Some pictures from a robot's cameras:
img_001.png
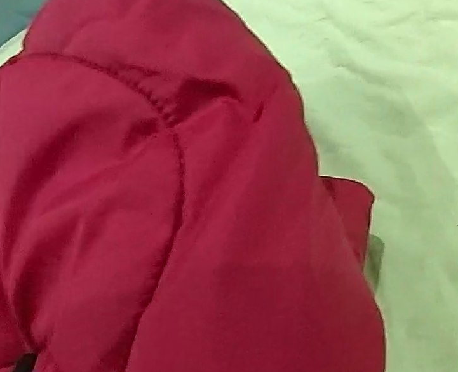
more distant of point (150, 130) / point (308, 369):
point (150, 130)
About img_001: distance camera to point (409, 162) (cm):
15.2
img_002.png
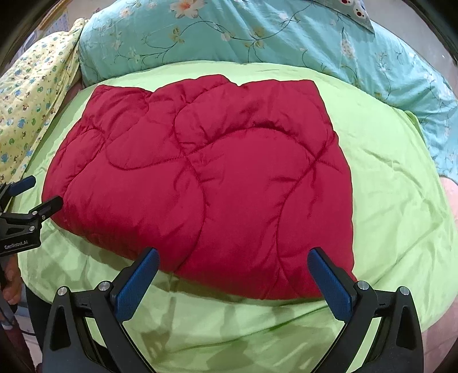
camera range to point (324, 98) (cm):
36.5
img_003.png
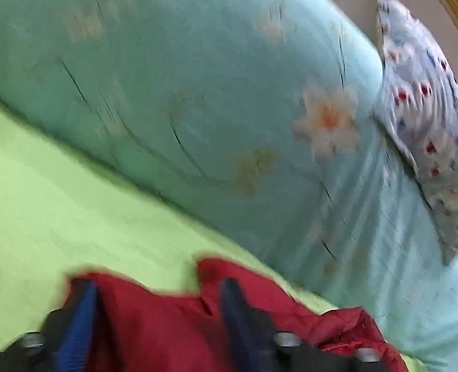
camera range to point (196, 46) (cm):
28.3
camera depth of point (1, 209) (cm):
21.5
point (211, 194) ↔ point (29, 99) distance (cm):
26.7
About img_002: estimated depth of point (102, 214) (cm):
13.5
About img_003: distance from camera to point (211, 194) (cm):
36.8
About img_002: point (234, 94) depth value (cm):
19.6
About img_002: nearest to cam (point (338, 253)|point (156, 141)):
point (338, 253)
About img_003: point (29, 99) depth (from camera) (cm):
28.5
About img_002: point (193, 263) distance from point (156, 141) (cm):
12.9
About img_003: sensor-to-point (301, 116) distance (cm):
33.3
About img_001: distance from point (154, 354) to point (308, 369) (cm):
3.0
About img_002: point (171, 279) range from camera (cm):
18.9
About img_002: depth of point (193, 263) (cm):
13.1
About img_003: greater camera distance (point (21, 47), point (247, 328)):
point (21, 47)
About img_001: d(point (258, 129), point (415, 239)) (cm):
8.3
